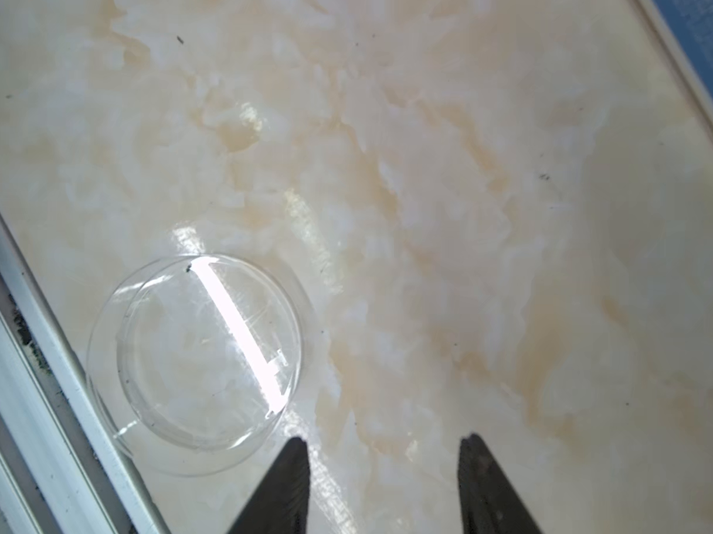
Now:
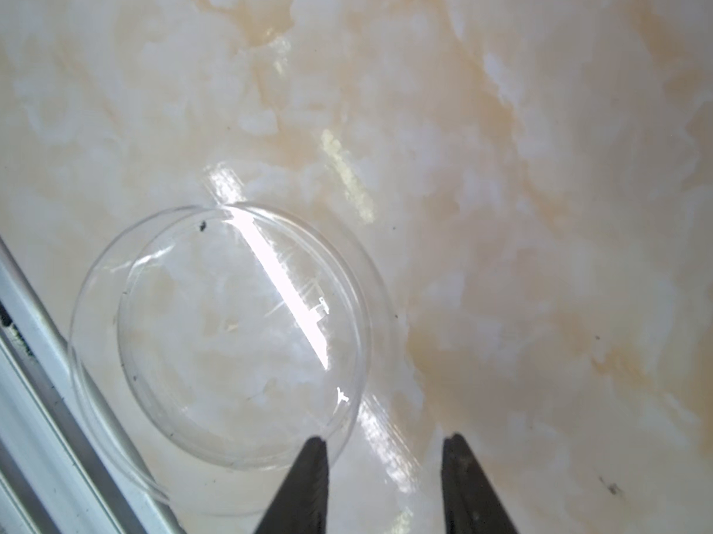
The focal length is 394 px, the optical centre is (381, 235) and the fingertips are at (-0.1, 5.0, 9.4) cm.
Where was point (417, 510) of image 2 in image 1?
[336, 477]
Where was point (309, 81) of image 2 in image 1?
[267, 175]
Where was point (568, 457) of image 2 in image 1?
[440, 430]
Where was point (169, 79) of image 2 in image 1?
[171, 170]
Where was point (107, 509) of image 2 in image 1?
[93, 489]
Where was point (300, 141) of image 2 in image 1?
[259, 213]
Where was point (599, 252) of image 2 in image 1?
[454, 287]
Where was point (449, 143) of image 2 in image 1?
[357, 216]
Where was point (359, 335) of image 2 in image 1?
[296, 346]
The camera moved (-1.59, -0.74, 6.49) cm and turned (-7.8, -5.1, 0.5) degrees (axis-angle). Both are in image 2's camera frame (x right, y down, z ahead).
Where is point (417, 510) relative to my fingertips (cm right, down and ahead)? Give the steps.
In image 1: (336, 477)
Lens distortion: small
With the camera's turn undone = (336, 477) rotated by (7.8, 5.1, -0.5) degrees = (375, 408)
Parallax in y = 408 - 510 = -102 px
Pixels from centre = 408 - 235 = 173 px
Depth = (focal length · move down - pixels from centre · move ahead) / parallax = (394 · (-0.74) - 173 · 6.49) / (-102) = (-291.56 - 1122.77) / (-102) = -1414.33 / (-102) = 13.9 cm
Right of the camera ≈ 1.3 cm
Down from the camera ≈ 9.1 cm
From the fingertips = (right, down, depth) - fingertips = (1.3, 9.1, 13.9) - (-0.1, 5.0, 9.4) = (1.4, 4.1, 4.5) cm
Between the fingers? no
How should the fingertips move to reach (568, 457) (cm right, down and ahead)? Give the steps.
In image 1: (440, 430)
Lens distortion: small
With the camera's turn undone = (440, 430) rotated by (7.8, 5.1, -0.5) degrees = (474, 369)
Parallax in x = 474 - 568 = -94 px
Pixels from centre = 474 - 381 = 93 px
Depth = (focal length · move right - pixels from centre · move ahead) / parallax = (394 · (-1.59) - 93 · 6.49) / (-94) = (-626.46 - 603.57) / (-94) = -1230.03 / (-94) = 13.1 cm
Right of the camera ≈ 6.2 cm
Down from the camera ≈ 6.9 cm
From the fingertips = (right, down, depth) - fingertips = (6.2, 6.9, 13.1) - (-0.1, 5.0, 9.4) = (6.3, 1.9, 3.7) cm
Between the fingers? no
